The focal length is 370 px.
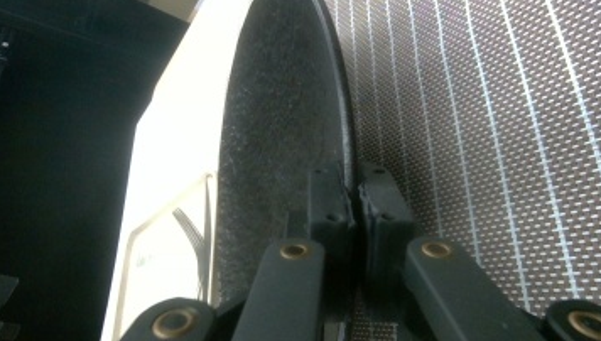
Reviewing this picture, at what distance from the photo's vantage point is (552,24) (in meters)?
0.11

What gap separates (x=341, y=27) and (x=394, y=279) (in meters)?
0.17

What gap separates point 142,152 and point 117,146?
0.85m

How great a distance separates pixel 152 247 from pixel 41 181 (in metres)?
1.05

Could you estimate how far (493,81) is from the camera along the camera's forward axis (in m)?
0.12

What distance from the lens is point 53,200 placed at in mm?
1278

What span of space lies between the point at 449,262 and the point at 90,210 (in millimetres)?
1488

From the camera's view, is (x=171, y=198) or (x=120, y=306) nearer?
(x=171, y=198)

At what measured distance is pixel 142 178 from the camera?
624 mm

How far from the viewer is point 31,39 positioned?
1288 millimetres

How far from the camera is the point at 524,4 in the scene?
0.12 m

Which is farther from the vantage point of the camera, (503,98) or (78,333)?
(78,333)

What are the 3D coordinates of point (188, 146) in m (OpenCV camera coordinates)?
(-0.131, -0.029, 0.435)

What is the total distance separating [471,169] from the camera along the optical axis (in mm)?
126

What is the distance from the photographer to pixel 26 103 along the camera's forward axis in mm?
1280

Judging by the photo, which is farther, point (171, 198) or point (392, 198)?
point (171, 198)

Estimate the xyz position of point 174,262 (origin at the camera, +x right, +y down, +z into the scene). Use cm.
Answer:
(-13.2, 9.7, 39.1)
